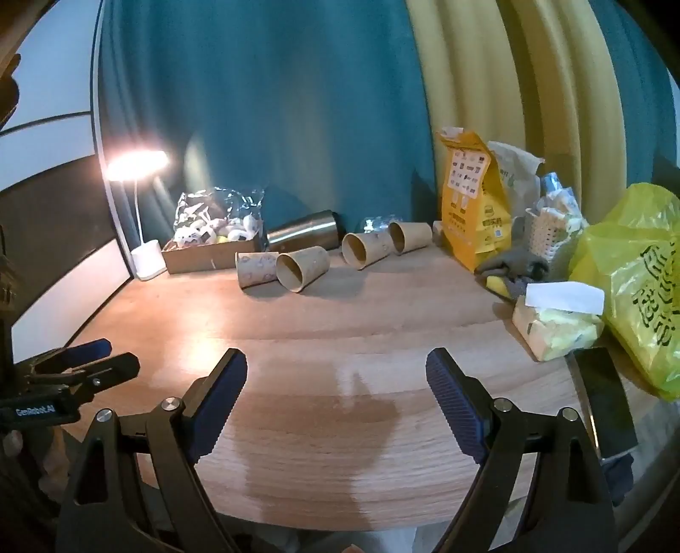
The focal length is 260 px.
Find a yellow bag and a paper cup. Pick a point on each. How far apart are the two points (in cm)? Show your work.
Yellow bag: pixel (475, 208), depth ~ 37.4 cm
Paper cup: pixel (301, 267), depth ~ 43.2 cm
Gap across the image ~ 30.1 cm
Depth gap = 43.2 - 37.4 = 5.8 cm
Total distance = sqrt(gap across the image**2 + depth gap**2) = sqrt(30.1**2 + 5.8**2) = 30.7 cm
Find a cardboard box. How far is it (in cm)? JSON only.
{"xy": [206, 256], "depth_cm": 55.2}
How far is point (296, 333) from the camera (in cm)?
37.0
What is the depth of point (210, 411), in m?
0.075
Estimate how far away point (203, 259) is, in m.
0.556
